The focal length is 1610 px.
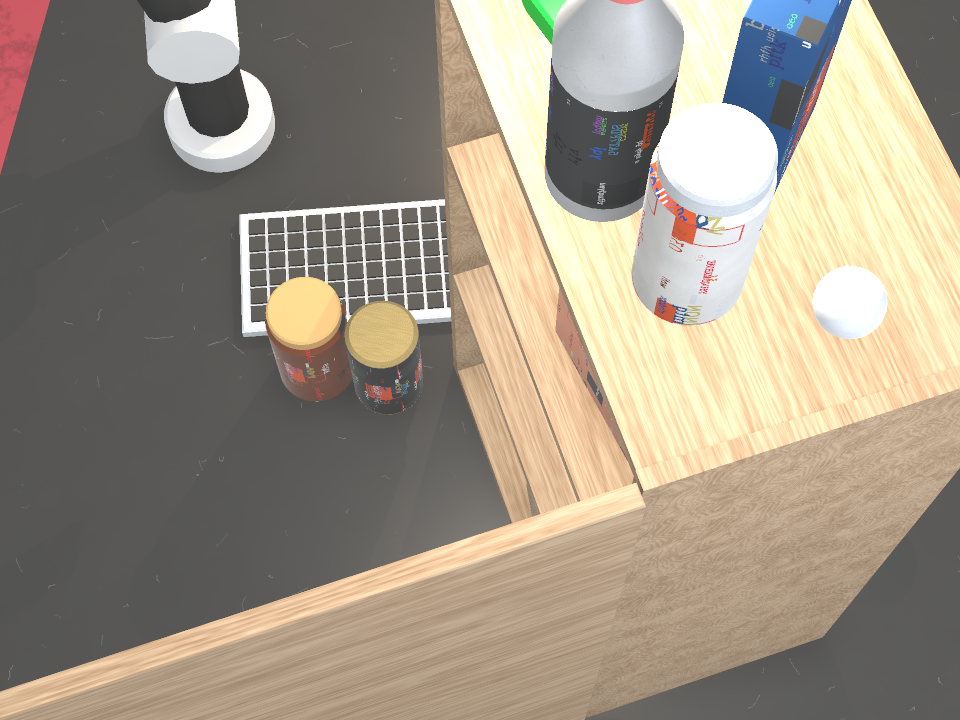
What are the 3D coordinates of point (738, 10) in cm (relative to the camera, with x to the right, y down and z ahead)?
(15.3, -20.7, 95.7)

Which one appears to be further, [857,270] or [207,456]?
[207,456]

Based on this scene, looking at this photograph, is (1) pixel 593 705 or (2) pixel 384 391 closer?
(1) pixel 593 705

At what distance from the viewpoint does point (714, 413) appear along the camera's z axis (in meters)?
0.857

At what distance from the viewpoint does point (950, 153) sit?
164.7cm

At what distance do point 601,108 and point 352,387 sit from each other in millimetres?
790

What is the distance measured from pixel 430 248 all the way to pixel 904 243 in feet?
2.462

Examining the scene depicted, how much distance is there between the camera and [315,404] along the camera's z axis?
1.543 m

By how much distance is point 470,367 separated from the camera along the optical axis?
5.067ft

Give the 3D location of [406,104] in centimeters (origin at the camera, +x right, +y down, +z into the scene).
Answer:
(-7.6, -26.5, 167.4)

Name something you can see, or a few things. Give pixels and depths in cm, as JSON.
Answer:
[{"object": "can", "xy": [384, 357], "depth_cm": 142.9}, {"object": "ball", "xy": [850, 302], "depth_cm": 84.1}]

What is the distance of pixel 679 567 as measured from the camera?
102.2 cm

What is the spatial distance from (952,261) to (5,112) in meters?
2.184

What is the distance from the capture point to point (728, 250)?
791mm

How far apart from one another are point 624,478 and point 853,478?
0.162 meters

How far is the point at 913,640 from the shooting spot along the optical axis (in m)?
1.450

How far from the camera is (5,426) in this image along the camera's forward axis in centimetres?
153.6

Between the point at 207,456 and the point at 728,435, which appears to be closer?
the point at 728,435
